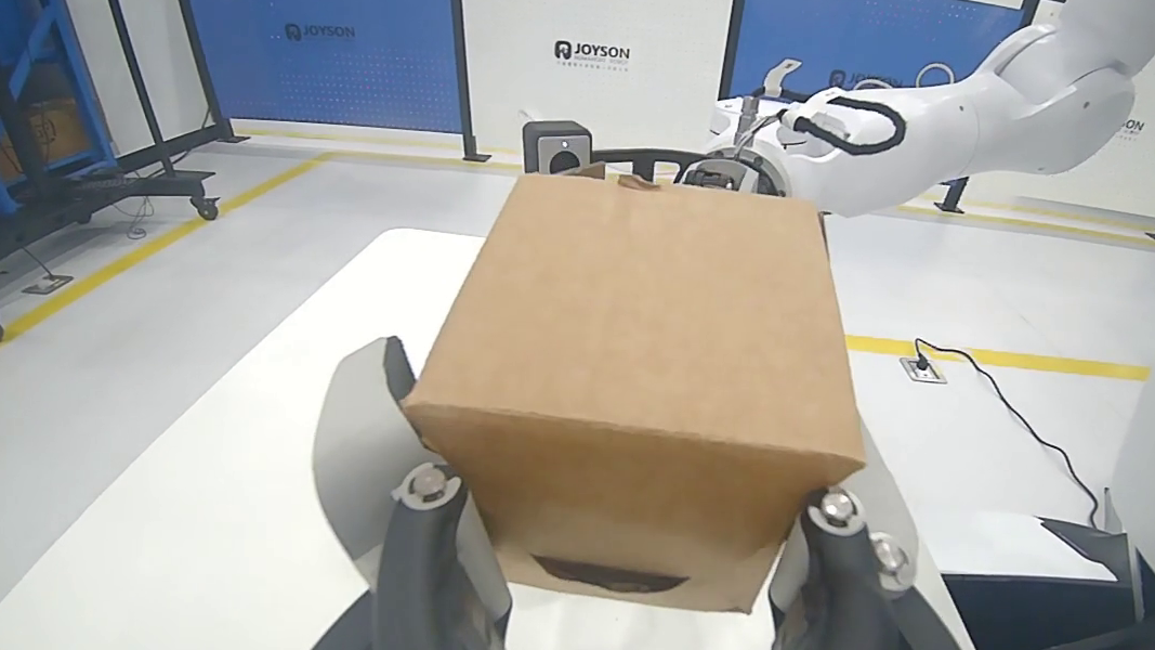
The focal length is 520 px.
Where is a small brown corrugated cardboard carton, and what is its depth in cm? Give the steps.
Pixel: (633, 384)
Opposite edges: (425, 363), (857, 419)
Size in the image = sqrt((857 - 425)^2 + (419 - 363)^2) = 436 px
Real size ≈ 7.6 cm
Depth = focal length * real size / size in the image = 520 * 7.6 / 436 = 9.1 cm
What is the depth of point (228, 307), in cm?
162.9
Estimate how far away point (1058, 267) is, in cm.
247.8
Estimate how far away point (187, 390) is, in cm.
131.2
